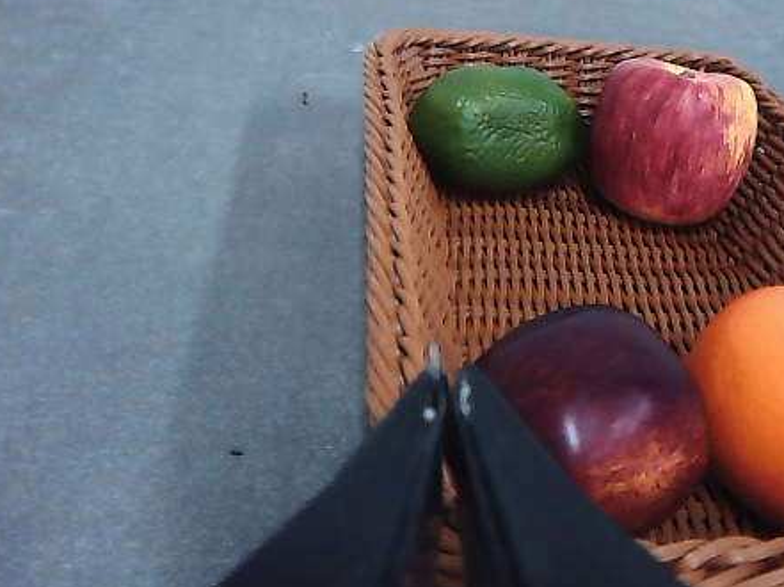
### If you stuck a marker halfway between the green fruit at (495, 128) and the red apple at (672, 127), which side of the marker would the green fruit at (495, 128) be on, right or left? Format: JSON
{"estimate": "left"}

### If the arm adds an item to the left end of the row formed by the green fruit at (495, 128) and the red apple, which one does it go next to, the green fruit at (495, 128) or the red apple? Format: JSON
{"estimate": "the green fruit"}

